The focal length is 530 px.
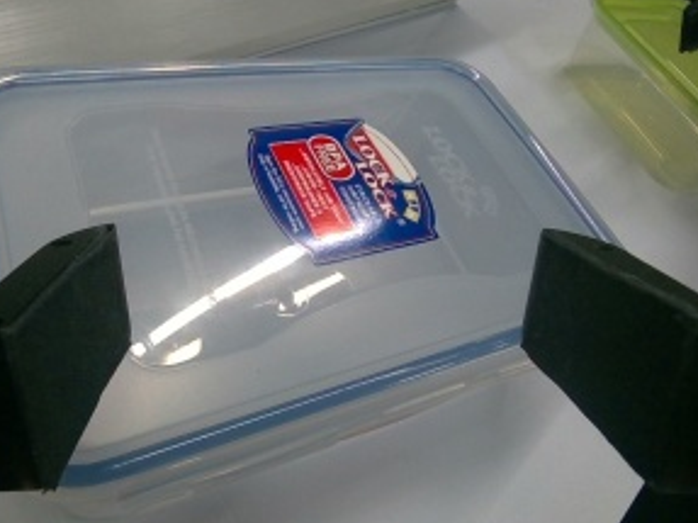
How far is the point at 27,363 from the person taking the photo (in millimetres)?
66

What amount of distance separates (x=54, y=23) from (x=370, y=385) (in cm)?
22.7

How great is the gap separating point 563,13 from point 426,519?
441mm

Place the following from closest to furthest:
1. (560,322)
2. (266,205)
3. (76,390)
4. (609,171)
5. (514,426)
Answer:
(76,390)
(560,322)
(266,205)
(514,426)
(609,171)

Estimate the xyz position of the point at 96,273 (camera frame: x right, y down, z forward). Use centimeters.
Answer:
(-4.3, 0.2, 8.5)

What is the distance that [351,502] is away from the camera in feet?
0.576

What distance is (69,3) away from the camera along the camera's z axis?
24.5cm

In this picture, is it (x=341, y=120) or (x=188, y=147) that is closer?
(x=188, y=147)

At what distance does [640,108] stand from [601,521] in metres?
0.305

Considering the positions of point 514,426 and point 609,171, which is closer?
point 514,426

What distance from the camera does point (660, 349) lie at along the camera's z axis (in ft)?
0.264

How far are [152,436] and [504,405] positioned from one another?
0.517 feet

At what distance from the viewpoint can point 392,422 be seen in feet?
0.606

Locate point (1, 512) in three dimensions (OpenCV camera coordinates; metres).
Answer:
(-0.098, 0.071, 0.137)

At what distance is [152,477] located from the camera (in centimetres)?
10.5

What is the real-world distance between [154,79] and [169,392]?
0.101 m

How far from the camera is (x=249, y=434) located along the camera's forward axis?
0.115m

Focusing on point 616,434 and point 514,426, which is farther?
point 514,426

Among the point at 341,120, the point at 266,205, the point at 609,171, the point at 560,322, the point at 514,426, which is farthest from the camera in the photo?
the point at 609,171

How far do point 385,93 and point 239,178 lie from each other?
7.2cm

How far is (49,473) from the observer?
71 millimetres

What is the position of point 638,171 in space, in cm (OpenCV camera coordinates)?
(18.5, -5.8, 36.1)

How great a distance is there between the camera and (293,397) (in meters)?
0.122
